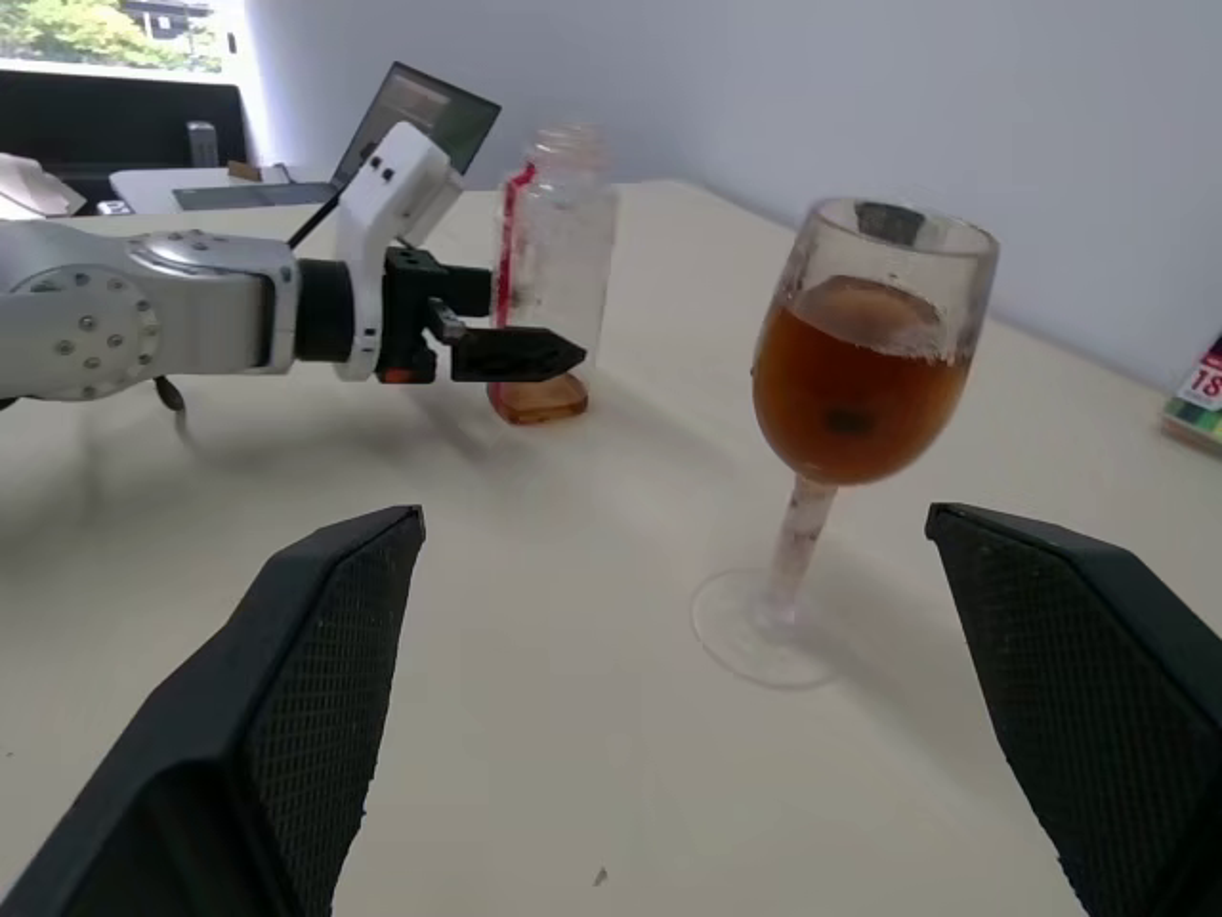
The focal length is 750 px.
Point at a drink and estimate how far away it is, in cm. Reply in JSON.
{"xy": [860, 390], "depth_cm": 22.0}
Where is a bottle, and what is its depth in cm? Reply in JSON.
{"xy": [558, 205], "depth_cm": 34.8}
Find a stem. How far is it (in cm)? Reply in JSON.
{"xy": [812, 497], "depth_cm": 26.8}
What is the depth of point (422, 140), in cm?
30.9
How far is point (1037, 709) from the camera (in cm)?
7.9
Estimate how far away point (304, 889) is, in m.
0.066
